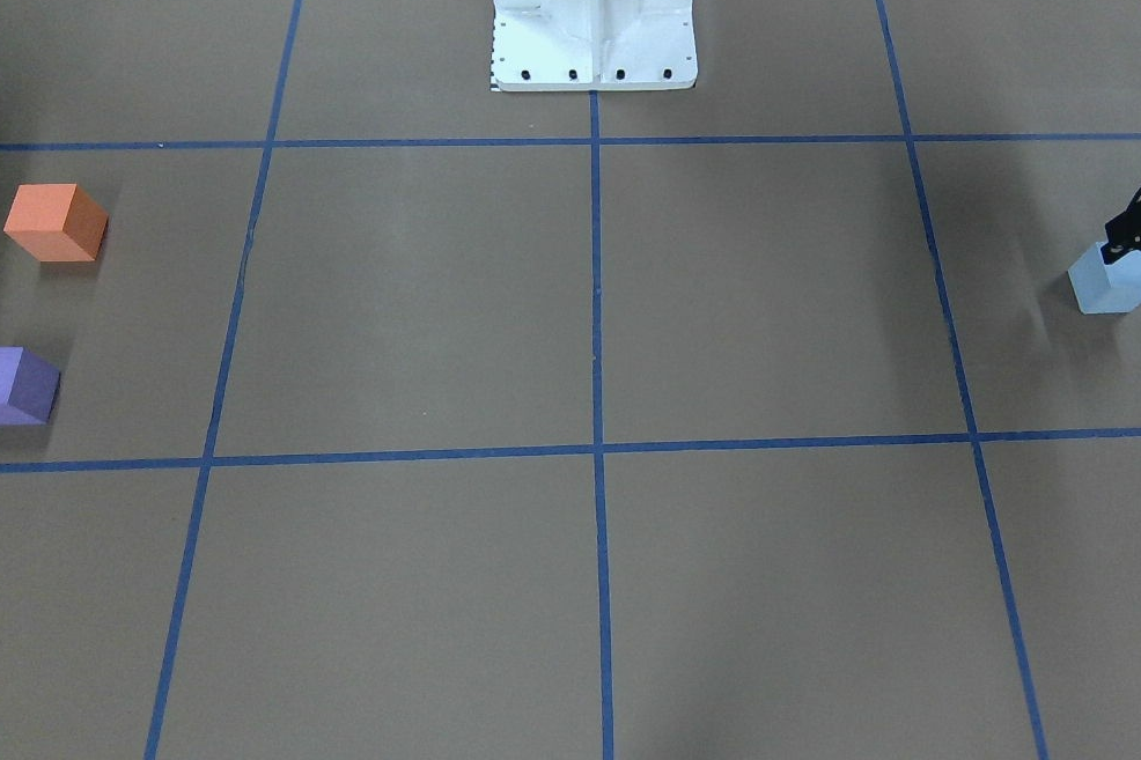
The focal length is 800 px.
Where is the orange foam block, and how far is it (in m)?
(51, 222), 0.843 m
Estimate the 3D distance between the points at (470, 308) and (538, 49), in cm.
37.6
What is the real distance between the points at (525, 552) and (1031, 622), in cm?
50.1
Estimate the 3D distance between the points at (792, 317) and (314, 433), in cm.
53.1
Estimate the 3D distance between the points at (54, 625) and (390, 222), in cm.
51.3
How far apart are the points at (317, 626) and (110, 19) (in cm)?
84.3
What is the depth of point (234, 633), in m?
0.749
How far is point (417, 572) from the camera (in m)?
0.778
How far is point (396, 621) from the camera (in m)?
0.756
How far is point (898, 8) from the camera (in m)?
1.120
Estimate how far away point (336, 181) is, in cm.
96.1
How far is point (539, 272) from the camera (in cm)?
92.0
